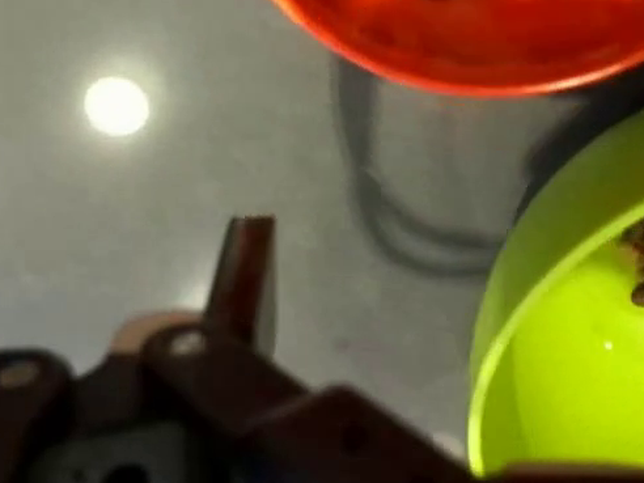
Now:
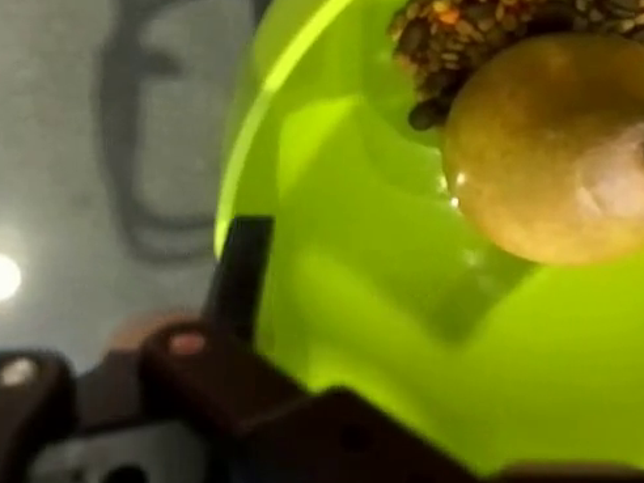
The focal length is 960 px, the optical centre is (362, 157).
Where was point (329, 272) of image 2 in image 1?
[556, 440]
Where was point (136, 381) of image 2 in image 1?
on the gripper
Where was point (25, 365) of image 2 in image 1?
on the gripper
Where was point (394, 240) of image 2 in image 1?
[612, 403]
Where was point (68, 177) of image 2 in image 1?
[330, 327]
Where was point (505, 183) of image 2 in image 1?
out of view
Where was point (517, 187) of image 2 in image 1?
out of view
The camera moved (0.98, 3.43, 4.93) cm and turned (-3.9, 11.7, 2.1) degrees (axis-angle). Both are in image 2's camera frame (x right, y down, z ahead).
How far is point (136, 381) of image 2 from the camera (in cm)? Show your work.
In image 1: it moves with the camera, so can't triangulate
Depth by eye ≈ 11.2 cm
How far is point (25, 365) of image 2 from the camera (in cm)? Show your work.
In image 1: it moves with the camera, so can't triangulate
Depth by eye ≈ 10.7 cm
